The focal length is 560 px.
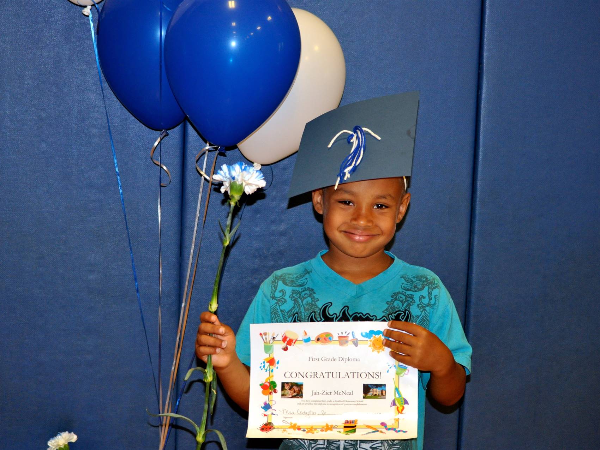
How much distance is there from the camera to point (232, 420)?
1.70 metres

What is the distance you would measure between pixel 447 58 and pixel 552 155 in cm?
45

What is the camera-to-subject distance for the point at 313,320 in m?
1.35

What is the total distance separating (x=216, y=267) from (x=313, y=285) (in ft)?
1.23

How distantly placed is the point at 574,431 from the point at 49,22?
6.67 ft

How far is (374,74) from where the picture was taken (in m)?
1.65

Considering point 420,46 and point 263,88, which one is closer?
point 263,88

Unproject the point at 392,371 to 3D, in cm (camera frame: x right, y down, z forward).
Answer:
(21, 33, 125)

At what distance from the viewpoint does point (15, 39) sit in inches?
59.9

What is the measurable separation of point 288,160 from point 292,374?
662 millimetres

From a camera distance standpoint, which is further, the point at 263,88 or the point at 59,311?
the point at 59,311

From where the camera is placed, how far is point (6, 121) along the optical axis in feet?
5.06

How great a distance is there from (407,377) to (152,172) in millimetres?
897

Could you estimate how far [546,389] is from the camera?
181cm

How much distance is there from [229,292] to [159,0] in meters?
0.82

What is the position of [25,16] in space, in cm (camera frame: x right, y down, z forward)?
(-75, -57, 152)

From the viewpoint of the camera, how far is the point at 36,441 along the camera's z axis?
1628 mm

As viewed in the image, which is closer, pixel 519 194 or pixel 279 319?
pixel 279 319

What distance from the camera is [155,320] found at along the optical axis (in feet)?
5.36

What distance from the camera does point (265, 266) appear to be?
1.67 metres

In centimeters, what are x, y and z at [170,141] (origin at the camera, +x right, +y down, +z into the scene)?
(-37, -24, 160)
